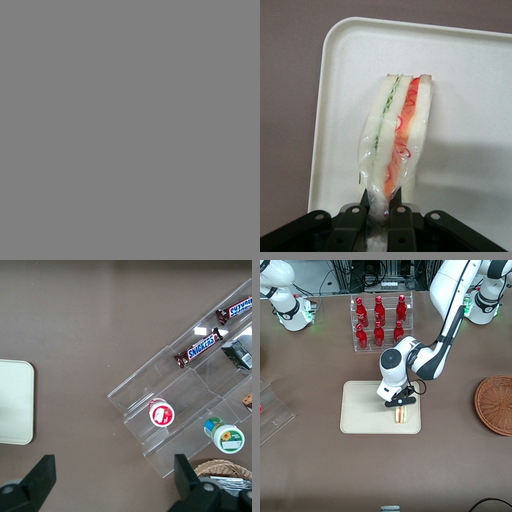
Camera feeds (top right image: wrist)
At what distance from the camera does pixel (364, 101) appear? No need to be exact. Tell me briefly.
Pixel (364, 101) sits 9 inches from the camera.
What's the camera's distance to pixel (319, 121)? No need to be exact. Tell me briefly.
The estimated depth of pixel (319, 121) from the camera is 9 inches.
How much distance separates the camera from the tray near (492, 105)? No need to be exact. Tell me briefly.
From where the picture was taken, the tray near (492, 105) is about 8 inches away.
